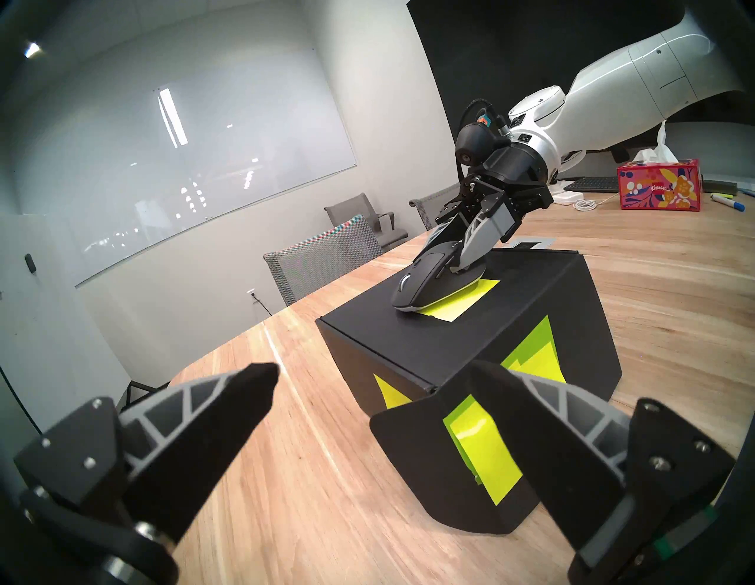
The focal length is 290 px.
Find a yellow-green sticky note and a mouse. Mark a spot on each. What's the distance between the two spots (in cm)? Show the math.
Yellow-green sticky note: at (446, 309), depth ≈ 26.4 cm
Mouse: at (428, 281), depth ≈ 26.6 cm
Offset in the image plane ≈ 3.1 cm
Depth offset = 26.6 - 26.4 = 0.2 cm
Total distance = √(offset in the image plane² + depth offset²) = √(3.1² + 0.2²) = 3.1 cm
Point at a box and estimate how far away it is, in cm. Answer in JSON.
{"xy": [648, 185], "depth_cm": 61.3}
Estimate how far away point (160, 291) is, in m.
2.188
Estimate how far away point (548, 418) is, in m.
0.068
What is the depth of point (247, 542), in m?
0.261
